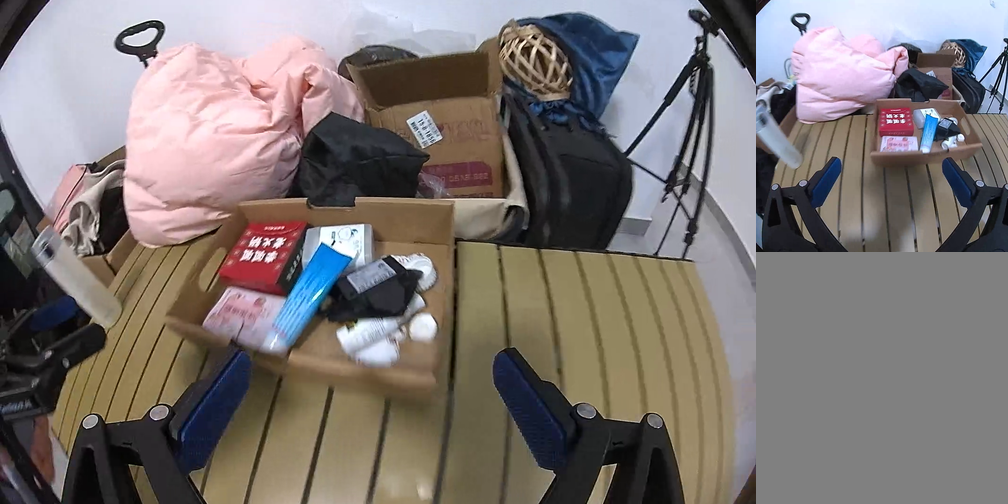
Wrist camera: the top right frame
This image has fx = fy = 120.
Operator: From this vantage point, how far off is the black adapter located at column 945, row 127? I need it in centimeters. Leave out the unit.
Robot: 31.9
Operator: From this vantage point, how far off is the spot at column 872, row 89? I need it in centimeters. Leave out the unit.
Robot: 36.0
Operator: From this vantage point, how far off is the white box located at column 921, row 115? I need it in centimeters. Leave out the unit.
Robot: 35.5
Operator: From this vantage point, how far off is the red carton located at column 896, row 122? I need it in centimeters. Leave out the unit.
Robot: 35.8
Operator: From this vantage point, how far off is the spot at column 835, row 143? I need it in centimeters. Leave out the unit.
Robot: 35.7
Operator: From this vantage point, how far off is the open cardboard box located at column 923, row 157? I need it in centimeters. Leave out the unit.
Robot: 25.8
